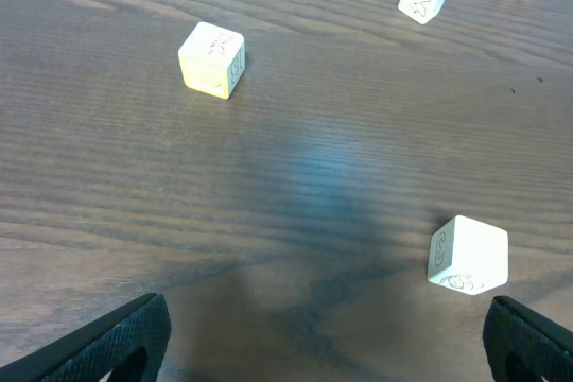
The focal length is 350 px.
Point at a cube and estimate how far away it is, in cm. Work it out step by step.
Position in the image: (468, 244)
Edge pixels: (431, 244), (508, 268)
Apparent span = sqrt((508 - 431)^2 + (268 - 244)^2) = 81 px
Actual span: about 4.1 cm
Depth = focal length * actual span / apparent span = 350 * 4.1 / 81 = 17.7 cm
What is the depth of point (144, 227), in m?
0.181
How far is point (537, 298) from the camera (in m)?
0.201
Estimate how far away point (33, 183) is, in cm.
18.1
